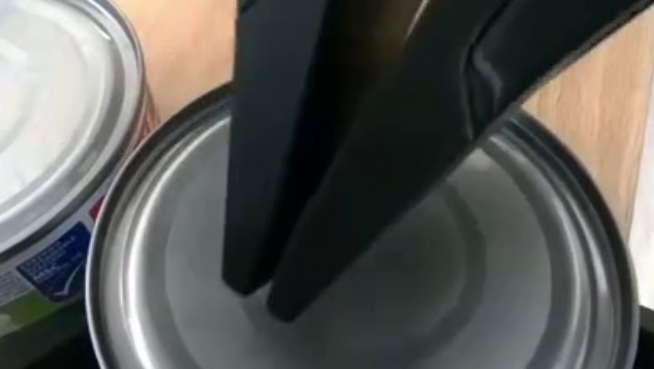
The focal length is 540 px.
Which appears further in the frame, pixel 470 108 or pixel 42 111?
pixel 42 111

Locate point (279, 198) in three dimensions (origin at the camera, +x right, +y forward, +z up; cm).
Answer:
(-0.6, 6.3, -0.2)

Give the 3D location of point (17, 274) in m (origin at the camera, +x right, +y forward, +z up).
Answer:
(-0.057, 0.096, -0.016)

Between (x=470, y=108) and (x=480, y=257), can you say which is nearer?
(x=470, y=108)

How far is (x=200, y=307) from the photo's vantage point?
0.08 m

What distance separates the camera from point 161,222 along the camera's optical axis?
3.32 inches

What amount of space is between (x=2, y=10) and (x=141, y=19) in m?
0.05

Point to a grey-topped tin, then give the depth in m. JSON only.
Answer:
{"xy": [431, 356], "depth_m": 0.074}

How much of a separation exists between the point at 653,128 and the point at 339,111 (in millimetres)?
335

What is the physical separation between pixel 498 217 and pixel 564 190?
12 mm

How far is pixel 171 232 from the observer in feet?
0.27

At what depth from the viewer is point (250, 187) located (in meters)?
0.06

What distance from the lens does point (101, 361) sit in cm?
7.2

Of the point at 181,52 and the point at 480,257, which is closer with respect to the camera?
the point at 480,257

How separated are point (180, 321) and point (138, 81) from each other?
0.06m

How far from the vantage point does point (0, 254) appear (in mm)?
90

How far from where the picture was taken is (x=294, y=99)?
0.184 feet

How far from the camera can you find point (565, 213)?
0.08 meters
